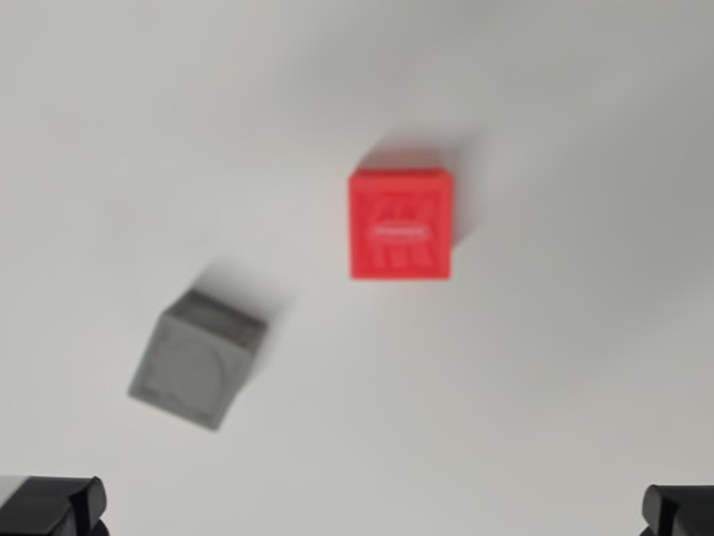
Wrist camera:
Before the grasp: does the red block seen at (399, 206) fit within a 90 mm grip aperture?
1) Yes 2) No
1
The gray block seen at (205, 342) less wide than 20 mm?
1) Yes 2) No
2
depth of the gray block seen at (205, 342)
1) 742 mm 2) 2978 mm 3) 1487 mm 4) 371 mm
4
